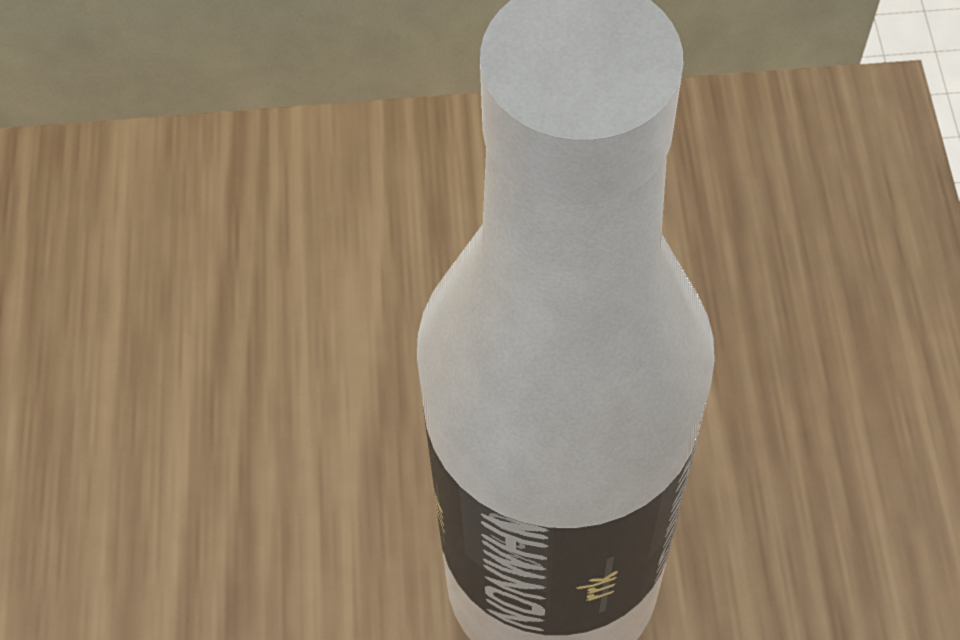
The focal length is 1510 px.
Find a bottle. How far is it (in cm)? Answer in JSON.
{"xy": [566, 334], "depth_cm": 26.4}
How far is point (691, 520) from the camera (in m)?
0.432
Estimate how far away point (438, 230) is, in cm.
48.1
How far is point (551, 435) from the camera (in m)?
0.281
